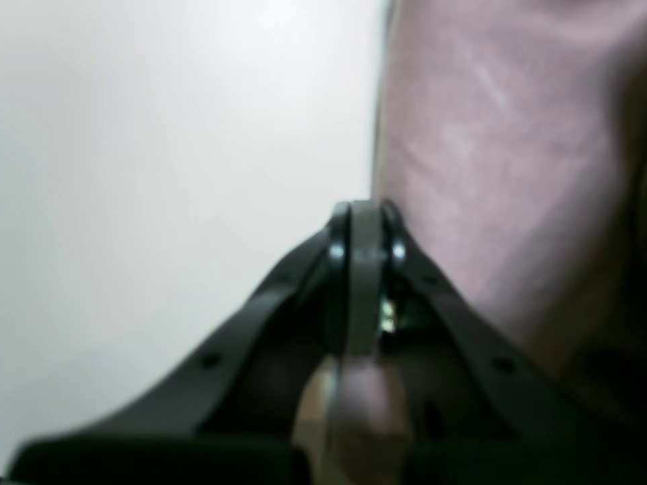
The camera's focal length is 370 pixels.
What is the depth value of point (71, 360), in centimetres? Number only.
11.9

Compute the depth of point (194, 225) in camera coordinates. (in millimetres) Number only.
113

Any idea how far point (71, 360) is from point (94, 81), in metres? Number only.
0.083

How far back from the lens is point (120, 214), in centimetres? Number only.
11.1

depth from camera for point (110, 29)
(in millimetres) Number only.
103

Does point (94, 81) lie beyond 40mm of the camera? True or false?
true

